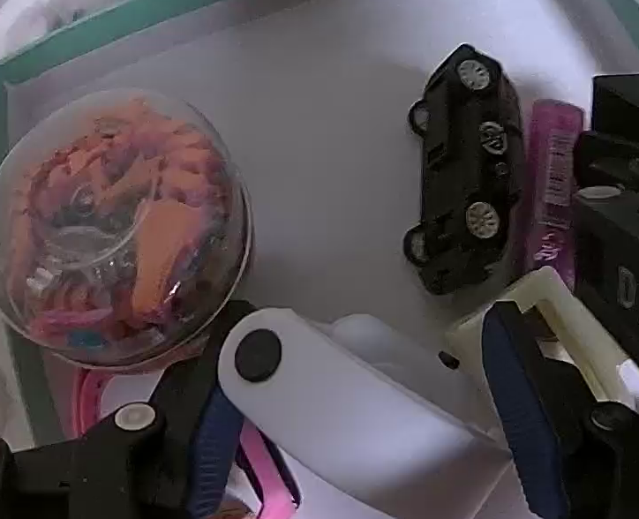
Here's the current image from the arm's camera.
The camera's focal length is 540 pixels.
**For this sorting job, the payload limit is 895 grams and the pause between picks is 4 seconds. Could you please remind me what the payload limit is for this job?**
The payload limit for this job is 895 grams.

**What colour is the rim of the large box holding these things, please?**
Muted green

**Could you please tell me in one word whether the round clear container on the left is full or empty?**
Full

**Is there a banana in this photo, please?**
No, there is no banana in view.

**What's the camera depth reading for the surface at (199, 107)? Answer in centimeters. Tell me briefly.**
18.3 centimetres or so.

